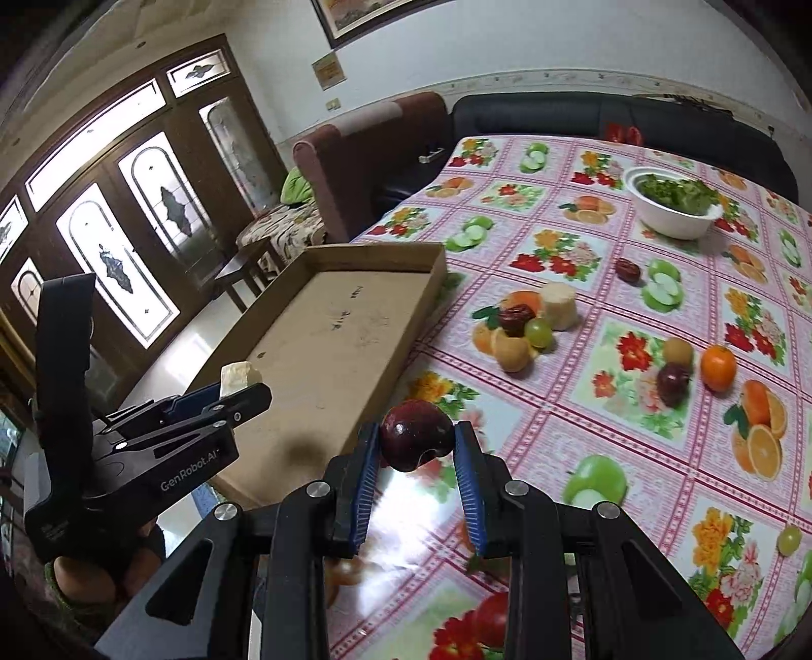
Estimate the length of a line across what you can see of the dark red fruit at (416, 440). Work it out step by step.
True size: about 2.5 cm
Edge pixels: (399, 404), (427, 463)
Apparent size = sqrt((427 - 399)^2 + (463 - 404)^2) = 65 px
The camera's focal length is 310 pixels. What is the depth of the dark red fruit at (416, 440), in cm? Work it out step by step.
Distance from the camera = focal length * true size / apparent size = 310 * 2.5 / 65 = 11.9 cm
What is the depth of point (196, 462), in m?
0.10
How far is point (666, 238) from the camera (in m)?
0.28
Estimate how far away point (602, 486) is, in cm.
15.7
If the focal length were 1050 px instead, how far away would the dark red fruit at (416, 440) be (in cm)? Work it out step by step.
Distance from the camera = focal length * true size / apparent size = 1050 * 2.5 / 65 = 40.4 cm
